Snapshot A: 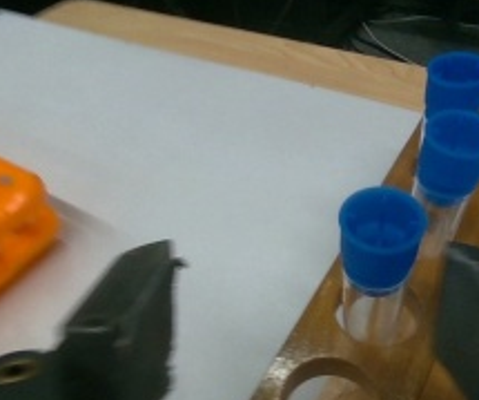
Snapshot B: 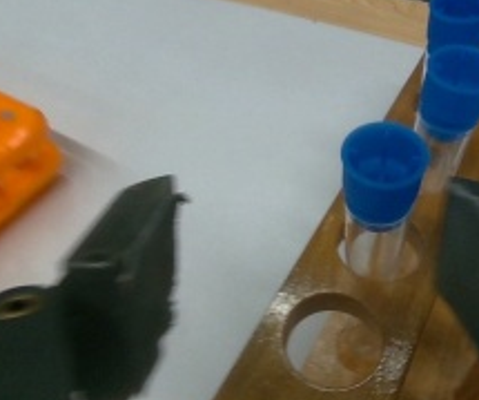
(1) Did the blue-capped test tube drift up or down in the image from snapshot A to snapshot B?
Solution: up
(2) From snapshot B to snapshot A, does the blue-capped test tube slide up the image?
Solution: no
